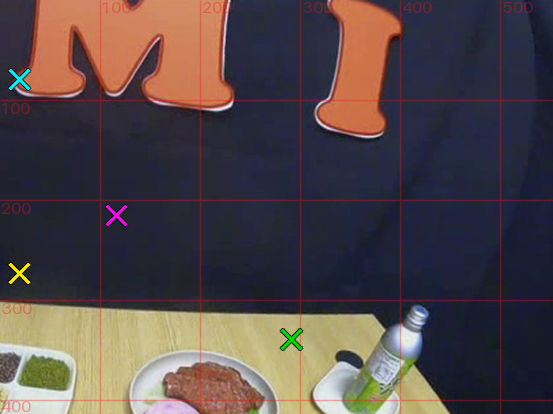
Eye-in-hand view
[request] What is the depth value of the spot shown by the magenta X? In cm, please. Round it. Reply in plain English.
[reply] 72 cm, roughly.
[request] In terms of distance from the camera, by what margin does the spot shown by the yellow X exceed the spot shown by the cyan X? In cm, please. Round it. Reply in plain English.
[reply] The gap is 11 cm.
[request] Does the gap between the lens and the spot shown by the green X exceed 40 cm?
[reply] Yep
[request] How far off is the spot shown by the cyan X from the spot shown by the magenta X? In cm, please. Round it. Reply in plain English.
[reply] I'd say 32 cm.
